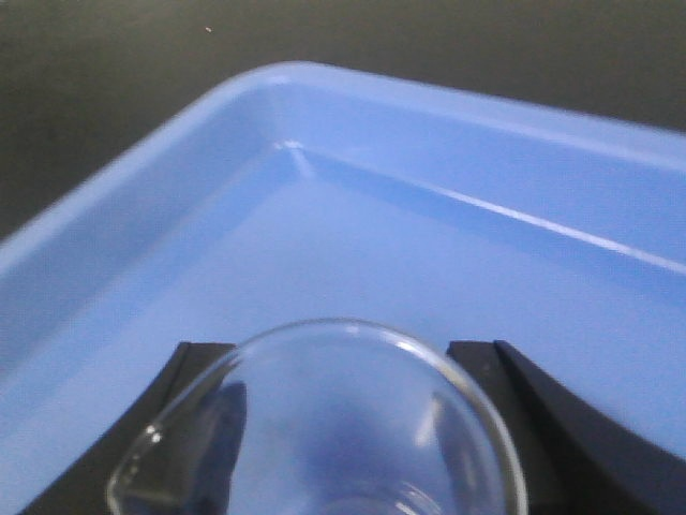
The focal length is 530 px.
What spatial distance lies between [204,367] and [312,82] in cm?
16.4

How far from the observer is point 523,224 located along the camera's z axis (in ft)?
0.629

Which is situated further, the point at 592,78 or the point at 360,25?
the point at 360,25

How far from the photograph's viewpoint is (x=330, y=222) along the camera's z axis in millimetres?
219

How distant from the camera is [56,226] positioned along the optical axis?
7.82 inches

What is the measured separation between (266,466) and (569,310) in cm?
10.6

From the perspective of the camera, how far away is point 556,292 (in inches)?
6.92

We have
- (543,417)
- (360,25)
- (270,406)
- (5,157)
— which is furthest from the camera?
(360,25)

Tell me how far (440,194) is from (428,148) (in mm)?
20

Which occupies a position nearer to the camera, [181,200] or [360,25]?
[181,200]

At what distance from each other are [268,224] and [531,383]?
6.05 inches

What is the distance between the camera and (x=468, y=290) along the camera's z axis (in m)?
0.183

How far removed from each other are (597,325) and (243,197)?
0.150 m

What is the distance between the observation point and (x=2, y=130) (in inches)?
13.69

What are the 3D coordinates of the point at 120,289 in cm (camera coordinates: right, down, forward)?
(-8.7, 1.9, 20.8)

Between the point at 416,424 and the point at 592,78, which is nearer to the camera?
the point at 416,424

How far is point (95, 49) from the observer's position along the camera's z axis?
42.3 centimetres

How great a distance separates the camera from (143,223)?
214mm

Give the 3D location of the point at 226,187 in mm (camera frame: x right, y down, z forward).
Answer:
(-52, -24, 236)

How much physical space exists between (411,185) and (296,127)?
0.207ft

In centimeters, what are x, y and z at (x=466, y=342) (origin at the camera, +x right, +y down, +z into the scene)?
(2.7, 2.3, 11.8)

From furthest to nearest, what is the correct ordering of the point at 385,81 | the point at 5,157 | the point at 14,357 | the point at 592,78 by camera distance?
1. the point at 5,157
2. the point at 592,78
3. the point at 385,81
4. the point at 14,357

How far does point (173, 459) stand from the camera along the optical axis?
7.9cm
